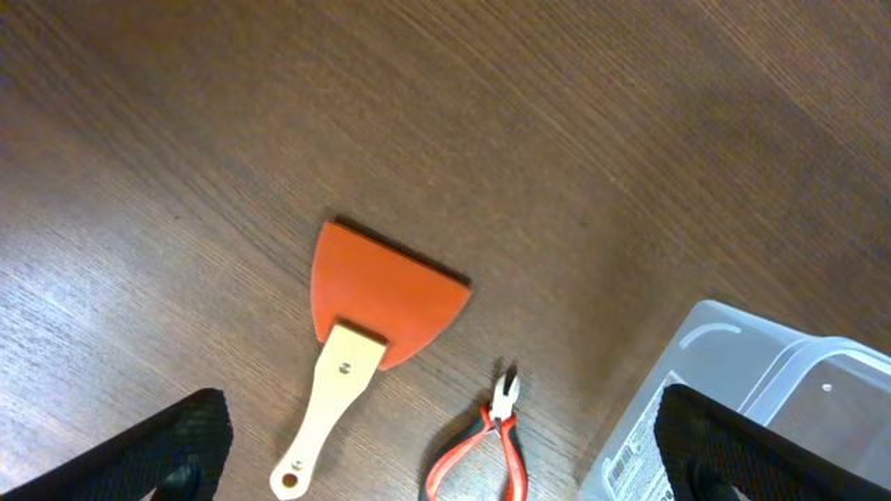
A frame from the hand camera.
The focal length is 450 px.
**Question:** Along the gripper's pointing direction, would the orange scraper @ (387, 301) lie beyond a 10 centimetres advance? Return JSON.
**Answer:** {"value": true}

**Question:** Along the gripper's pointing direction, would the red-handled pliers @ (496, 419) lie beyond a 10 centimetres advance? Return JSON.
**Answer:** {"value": true}

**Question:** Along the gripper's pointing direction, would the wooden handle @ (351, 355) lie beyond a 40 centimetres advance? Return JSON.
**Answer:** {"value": false}

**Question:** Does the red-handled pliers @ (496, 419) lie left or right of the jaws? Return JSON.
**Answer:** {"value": "right"}

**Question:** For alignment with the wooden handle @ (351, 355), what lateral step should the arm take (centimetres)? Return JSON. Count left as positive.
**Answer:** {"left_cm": 5.8}

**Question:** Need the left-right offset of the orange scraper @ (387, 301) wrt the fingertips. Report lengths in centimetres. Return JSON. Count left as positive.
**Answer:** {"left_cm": 3.6}

